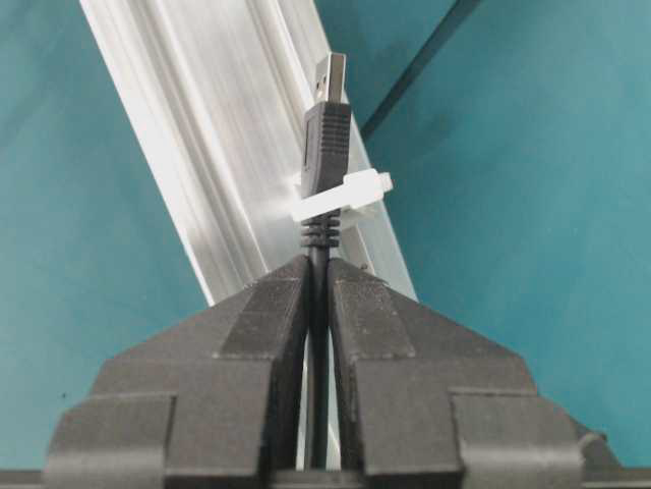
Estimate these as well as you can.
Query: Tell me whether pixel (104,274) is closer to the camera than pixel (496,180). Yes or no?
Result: Yes.
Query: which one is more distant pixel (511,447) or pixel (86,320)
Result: pixel (86,320)
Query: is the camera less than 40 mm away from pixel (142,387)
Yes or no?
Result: No.
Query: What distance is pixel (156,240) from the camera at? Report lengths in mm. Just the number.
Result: 213
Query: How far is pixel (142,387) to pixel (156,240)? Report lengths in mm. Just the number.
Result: 142
